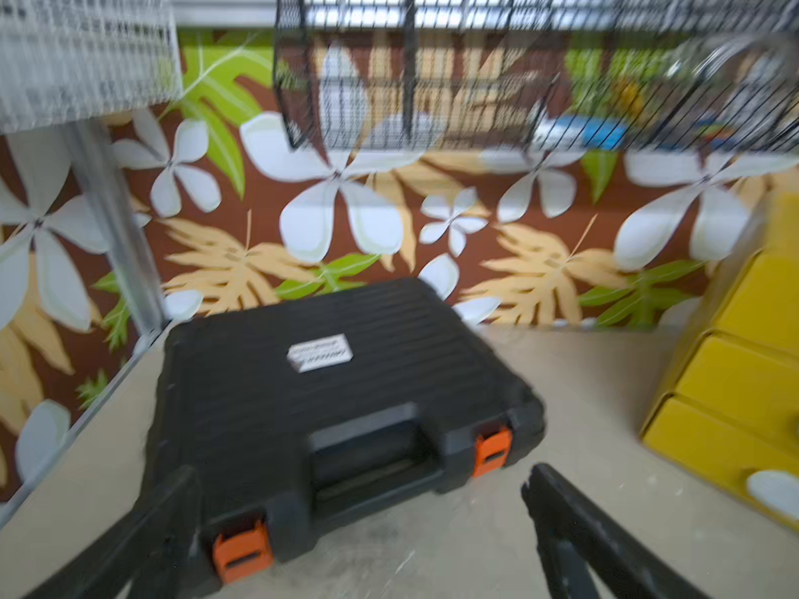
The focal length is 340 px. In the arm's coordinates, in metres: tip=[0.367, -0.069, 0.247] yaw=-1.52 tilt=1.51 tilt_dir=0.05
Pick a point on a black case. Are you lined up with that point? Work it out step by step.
Black case: pixel (333, 374)
Spot straight below the gripper: below the picture
Offset right in the picture ≈ -0.032 m
Offset up in the picture ≈ 0.206 m
Picture right, in the arm's axes = (cos(yaw), sin(yaw)) = (cos(-1.52), sin(-1.52)) = (0.051, -0.999)
Picture up, in the arm's axes = (-sin(yaw), cos(yaw)) = (0.999, 0.051)
Move = offset right · picture right + offset up · picture up = -0.032 · (0.051, -0.999) + 0.206 · (0.999, 0.051) = (0.204, 0.042) m
Target = tip + move = (0.367, -0.069) + (0.204, 0.042) = (0.571, -0.027) m
Length of the move = √(0.204² + 0.042²) = 0.208 m
Lined up (within 0.02 m)? 0.208 ≥ 0.02, so no
